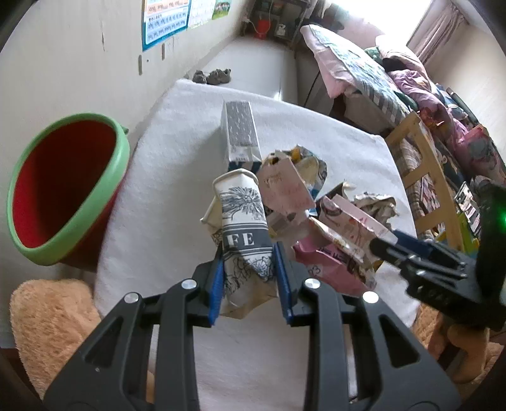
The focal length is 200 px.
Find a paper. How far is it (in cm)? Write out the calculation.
Position in the image: (285, 194)
Endpoints: (276, 162), (292, 213)
Size in pixels = √((292 − 276)² + (213 − 162)²) = 53 px
Real size ≈ 5.4 cm
Depth = focal length × real size / size in pixels = 200 × 5.4 / 53 = 20.4 cm
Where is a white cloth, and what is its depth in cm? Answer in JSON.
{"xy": [250, 363], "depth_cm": 15.0}
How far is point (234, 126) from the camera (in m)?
0.217
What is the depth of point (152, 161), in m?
0.227
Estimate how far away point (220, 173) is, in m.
0.244
